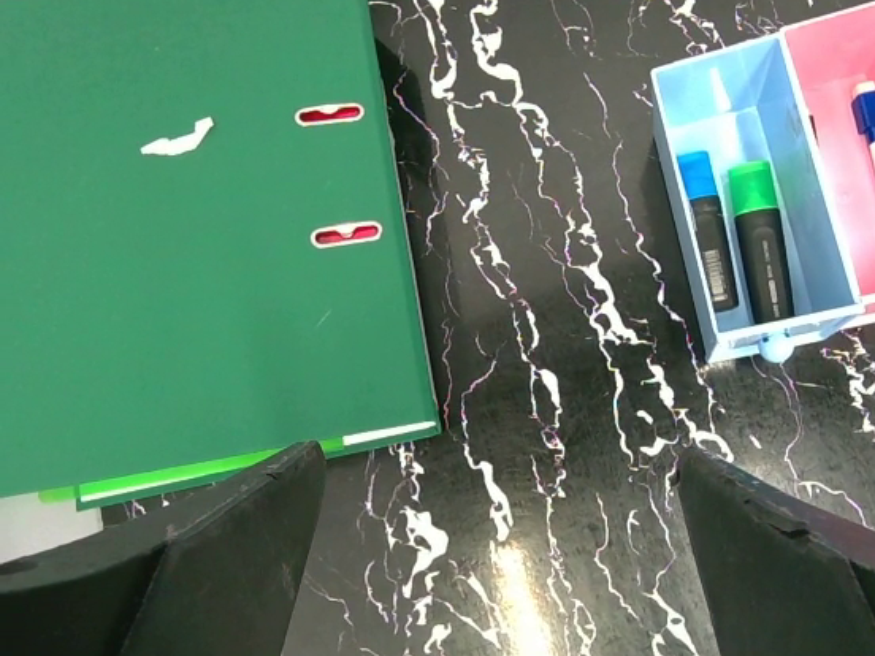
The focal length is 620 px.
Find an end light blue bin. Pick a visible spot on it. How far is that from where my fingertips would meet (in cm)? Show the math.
Where the fingertips would meet: pixel (501, 458), depth ~ 14.9 cm
End light blue bin: pixel (731, 103), depth ~ 40.2 cm
Ahead = object depth - fingertip depth = 40.2 - 14.9 = 25.3 cm
Right of the fingertips ~ 14.7 cm
Down from the fingertips ~ -19.9 cm
Total distance = sqrt(ahead**2 + right**2 + down**2) = sqrt(25.3**2 + 14.7**2 + (-19.9)**2) = 35.4 cm
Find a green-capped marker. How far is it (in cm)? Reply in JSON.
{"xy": [752, 183], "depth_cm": 38.5}
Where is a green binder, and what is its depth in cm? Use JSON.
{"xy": [184, 336], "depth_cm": 34.5}
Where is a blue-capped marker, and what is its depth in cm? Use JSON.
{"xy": [867, 106], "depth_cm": 38.8}
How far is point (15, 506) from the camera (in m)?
0.432
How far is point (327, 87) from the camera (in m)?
0.381
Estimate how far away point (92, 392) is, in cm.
33.7
